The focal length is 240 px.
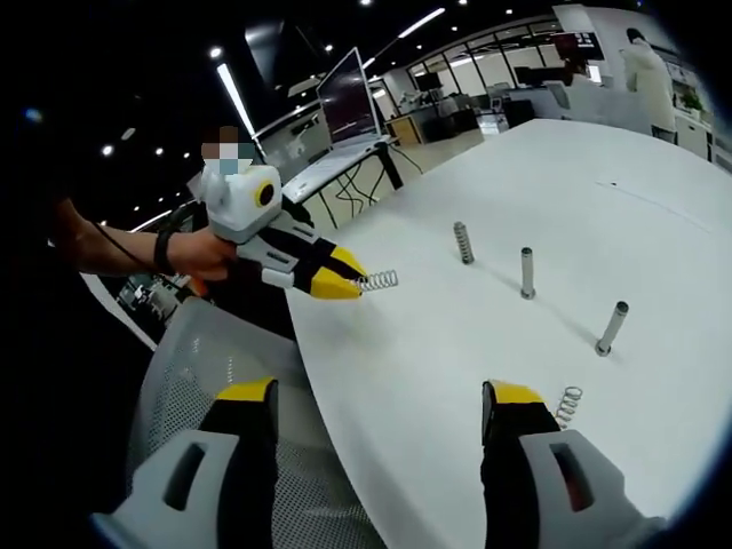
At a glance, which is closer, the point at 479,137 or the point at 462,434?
the point at 462,434

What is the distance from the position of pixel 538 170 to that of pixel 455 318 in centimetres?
40.6

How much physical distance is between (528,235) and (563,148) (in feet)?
1.443

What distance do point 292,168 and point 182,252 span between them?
5935mm

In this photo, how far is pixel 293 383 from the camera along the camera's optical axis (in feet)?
0.946

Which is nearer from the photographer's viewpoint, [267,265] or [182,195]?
[267,265]

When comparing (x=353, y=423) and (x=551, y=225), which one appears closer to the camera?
(x=353, y=423)

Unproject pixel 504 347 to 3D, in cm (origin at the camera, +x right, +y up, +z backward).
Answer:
(11.9, -6.2, -19.4)

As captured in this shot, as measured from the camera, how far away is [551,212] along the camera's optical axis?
0.290 metres

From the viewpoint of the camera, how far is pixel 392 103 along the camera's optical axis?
4.731 metres

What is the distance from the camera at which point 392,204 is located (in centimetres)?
55.7

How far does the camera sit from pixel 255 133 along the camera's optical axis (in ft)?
14.974

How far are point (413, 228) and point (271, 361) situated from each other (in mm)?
323

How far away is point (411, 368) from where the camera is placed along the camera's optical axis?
0.225 m

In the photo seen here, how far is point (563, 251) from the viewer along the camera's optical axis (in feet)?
0.762

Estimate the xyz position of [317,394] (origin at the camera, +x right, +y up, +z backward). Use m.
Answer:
(-0.066, -0.130, -0.248)

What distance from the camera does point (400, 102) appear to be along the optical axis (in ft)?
14.711

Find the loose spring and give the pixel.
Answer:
[569,403]
